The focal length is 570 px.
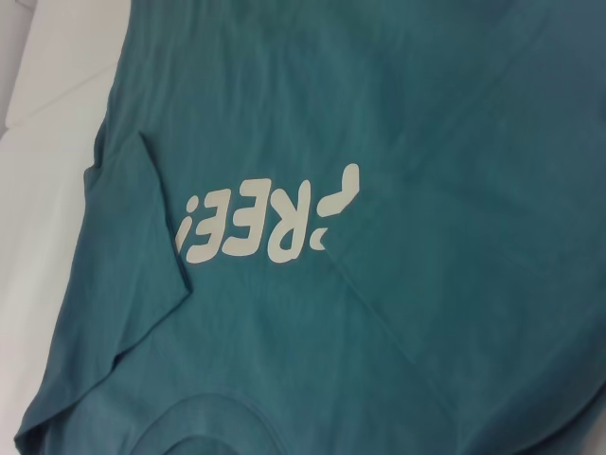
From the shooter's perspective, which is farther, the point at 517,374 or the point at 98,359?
the point at 98,359

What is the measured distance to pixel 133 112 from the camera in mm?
547

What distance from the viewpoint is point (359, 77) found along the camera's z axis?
34.2 cm

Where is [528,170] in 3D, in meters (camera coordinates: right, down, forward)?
(0.095, -0.026, 0.249)

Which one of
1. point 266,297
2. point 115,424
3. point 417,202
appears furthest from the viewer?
point 115,424

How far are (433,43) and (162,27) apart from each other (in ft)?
1.082

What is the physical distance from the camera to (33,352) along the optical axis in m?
0.544

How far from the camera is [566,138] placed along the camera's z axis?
0.241 m

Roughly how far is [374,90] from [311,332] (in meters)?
0.142

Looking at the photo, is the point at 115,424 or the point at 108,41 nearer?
the point at 115,424

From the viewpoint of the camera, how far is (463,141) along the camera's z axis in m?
0.278

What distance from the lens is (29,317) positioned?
1.869ft

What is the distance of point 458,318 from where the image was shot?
0.831ft

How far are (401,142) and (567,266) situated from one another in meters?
0.111

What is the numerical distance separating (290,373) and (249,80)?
0.222 m

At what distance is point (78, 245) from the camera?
528mm

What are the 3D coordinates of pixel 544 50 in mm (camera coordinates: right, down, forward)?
(105, -80, 259)

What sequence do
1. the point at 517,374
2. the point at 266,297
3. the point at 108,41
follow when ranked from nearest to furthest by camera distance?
the point at 517,374, the point at 266,297, the point at 108,41

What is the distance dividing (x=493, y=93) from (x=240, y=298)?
192mm

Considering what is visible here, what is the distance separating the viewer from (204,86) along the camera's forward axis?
470mm

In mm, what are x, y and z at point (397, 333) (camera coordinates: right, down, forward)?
(42, 49, 274)

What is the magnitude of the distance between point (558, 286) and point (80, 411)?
14.97 inches

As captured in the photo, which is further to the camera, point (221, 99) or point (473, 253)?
point (221, 99)
